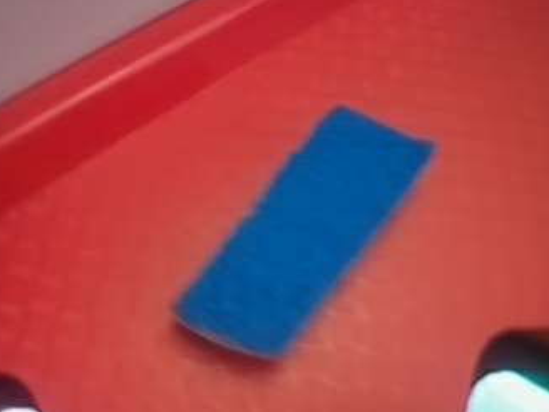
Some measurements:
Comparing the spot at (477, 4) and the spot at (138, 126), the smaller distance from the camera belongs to the spot at (138, 126).
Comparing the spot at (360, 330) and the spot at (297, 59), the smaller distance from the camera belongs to the spot at (360, 330).
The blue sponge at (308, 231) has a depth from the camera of 15.0 cm.
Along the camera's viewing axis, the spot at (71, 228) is 14.7 cm out.
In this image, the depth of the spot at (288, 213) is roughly 15.1 cm.
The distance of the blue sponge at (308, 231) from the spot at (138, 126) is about 5.8 cm.
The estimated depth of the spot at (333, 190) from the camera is 15.5 cm.
